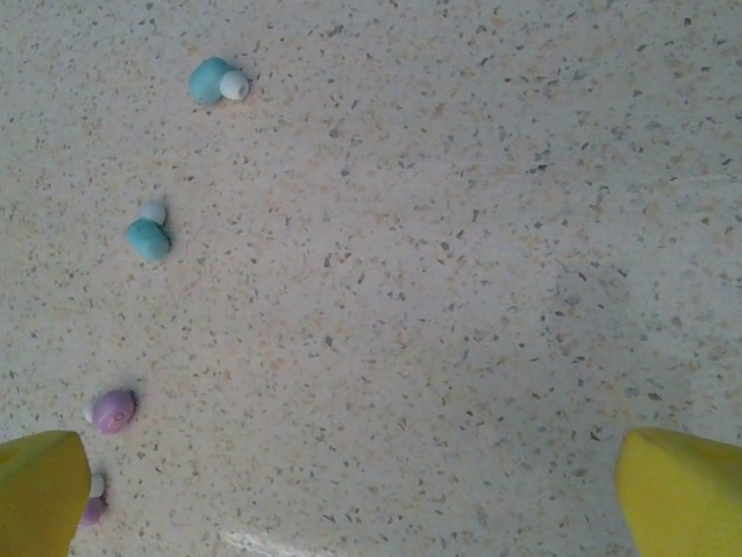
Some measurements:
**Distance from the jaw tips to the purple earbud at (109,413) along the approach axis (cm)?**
Still 11.4 cm.

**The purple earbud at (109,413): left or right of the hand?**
The purple earbud at (109,413)? left.

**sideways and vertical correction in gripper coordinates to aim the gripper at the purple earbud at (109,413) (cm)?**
The gripper should go 10.7 cm to the left and 9.6 cm down.

